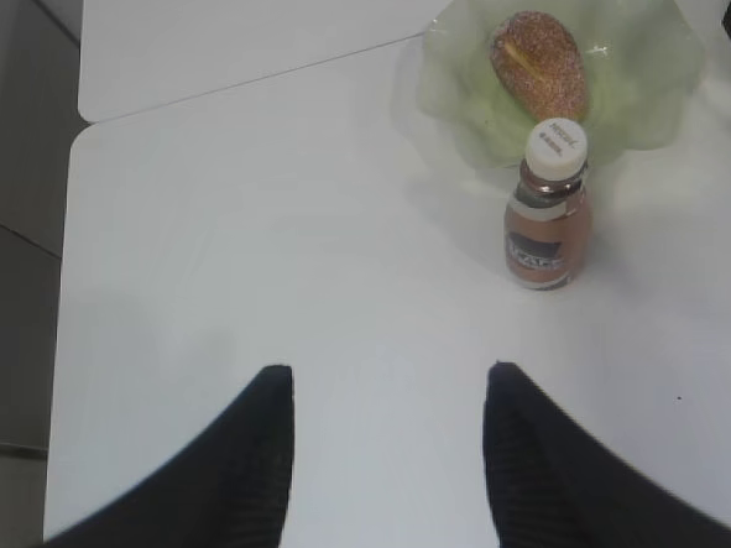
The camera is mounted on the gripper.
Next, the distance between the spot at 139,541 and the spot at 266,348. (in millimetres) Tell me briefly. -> 437 mm
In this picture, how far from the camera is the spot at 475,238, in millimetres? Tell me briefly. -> 493 mm.
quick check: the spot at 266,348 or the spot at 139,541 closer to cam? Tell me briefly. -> The closer one is the spot at 139,541.
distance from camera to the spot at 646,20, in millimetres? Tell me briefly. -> It's about 489 mm away.
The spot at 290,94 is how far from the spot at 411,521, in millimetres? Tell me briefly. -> It comes to 397 mm.
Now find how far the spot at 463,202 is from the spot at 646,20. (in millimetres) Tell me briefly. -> Looks like 209 mm.
